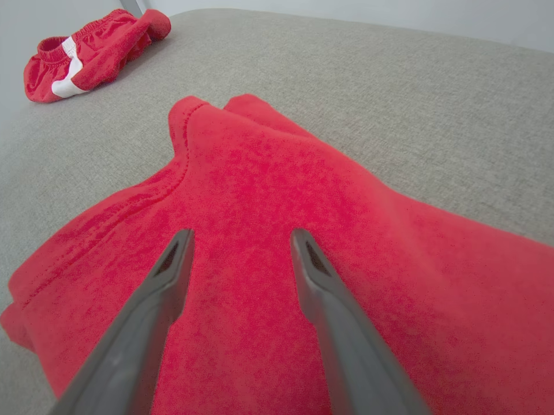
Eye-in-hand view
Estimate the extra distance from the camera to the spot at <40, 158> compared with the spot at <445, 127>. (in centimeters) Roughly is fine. about 7 centimetres
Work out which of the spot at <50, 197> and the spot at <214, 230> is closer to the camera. the spot at <214, 230>
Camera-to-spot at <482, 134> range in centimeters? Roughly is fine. about 15 centimetres
